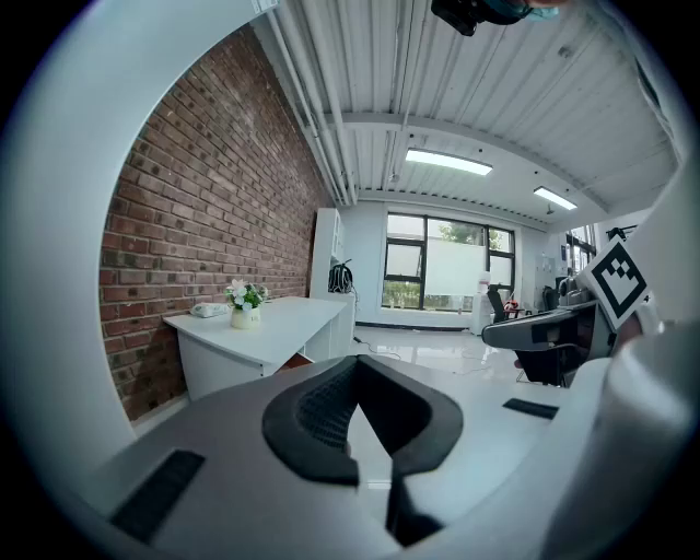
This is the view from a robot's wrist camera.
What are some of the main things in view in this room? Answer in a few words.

Brick wall, white desk, potted flowers, windows, ceiling lights, gripper

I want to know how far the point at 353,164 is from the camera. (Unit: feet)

8.2 ft.

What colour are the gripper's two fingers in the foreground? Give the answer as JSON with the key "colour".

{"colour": "black"}

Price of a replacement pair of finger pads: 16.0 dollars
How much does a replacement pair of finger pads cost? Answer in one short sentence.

A replacement pair of finger pads costs 16.0 dollars.

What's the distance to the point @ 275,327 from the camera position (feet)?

2.2 ft.

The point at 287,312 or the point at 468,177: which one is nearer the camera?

The point at 287,312.

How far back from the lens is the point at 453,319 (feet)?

11.0 ft.

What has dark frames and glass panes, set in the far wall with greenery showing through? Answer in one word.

Window

